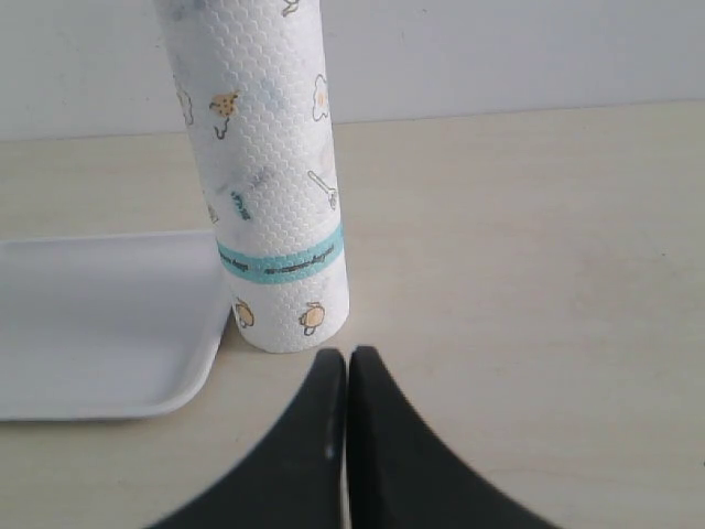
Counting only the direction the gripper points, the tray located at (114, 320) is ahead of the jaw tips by 0.261 m.
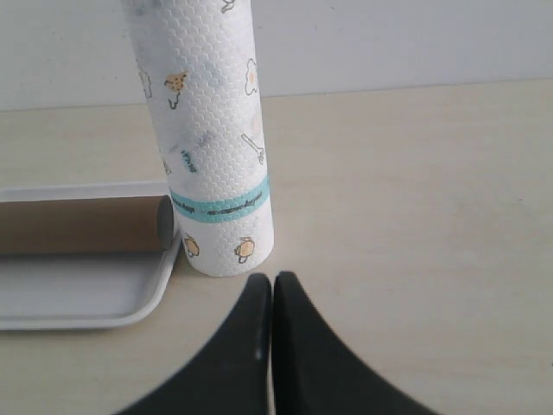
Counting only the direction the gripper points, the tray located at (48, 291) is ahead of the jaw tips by 0.216 m.
